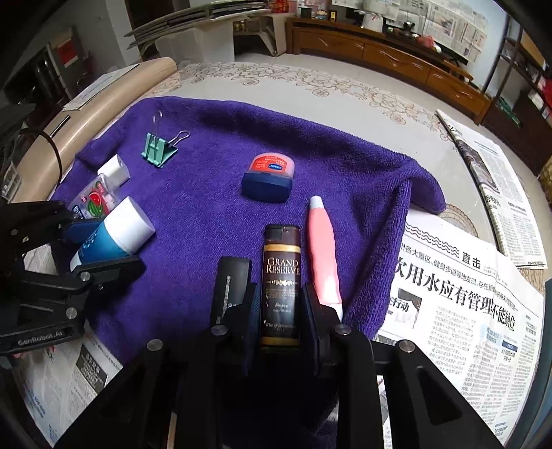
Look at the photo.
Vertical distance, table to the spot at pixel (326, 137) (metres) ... 0.030
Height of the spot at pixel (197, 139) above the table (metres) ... 0.000
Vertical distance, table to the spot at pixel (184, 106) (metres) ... 0.028
